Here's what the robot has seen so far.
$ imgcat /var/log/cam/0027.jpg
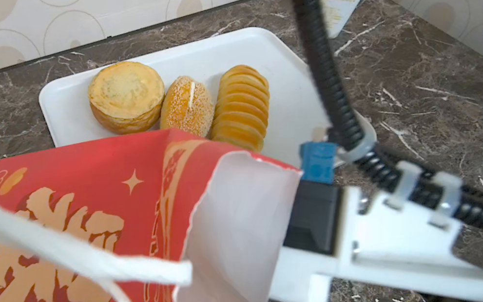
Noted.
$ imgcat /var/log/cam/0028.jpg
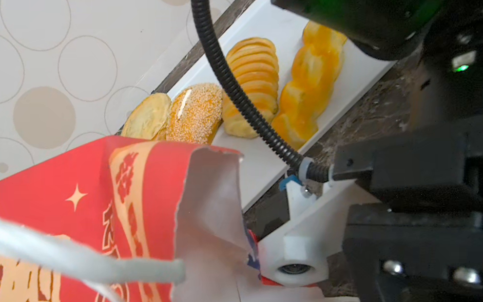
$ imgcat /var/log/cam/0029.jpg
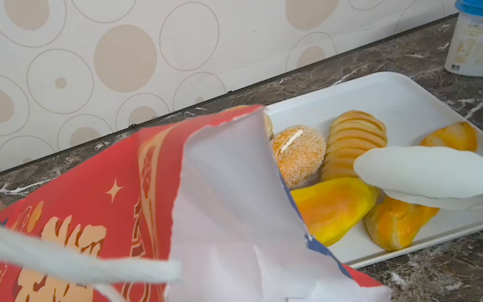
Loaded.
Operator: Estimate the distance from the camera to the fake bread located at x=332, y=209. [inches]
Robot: 14.4 inches
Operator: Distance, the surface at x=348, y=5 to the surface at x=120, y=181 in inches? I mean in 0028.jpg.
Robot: 4.0 inches
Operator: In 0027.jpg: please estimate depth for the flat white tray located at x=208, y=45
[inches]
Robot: 21.0 inches
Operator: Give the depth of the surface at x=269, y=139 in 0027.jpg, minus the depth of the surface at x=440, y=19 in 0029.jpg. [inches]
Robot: -11.9 inches
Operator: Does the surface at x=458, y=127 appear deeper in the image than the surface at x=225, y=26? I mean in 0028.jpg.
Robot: no
